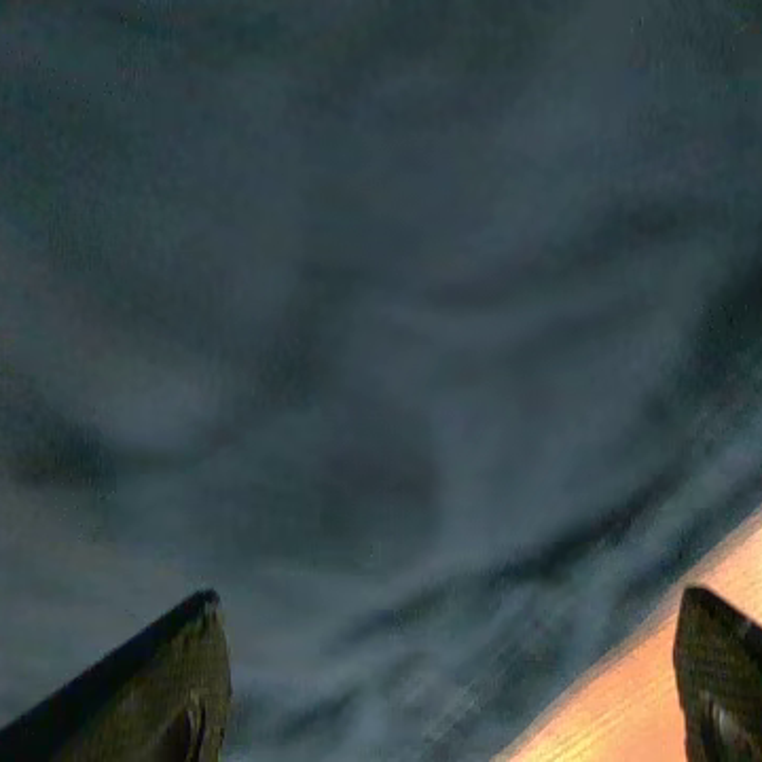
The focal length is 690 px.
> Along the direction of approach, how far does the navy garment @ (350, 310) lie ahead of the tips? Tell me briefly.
Along the tool axis, the navy garment @ (350, 310) sits beyond the tool tip by 0.052 m.
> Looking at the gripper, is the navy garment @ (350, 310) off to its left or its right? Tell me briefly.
To bring the tool in line with the navy garment @ (350, 310), nudge it left.
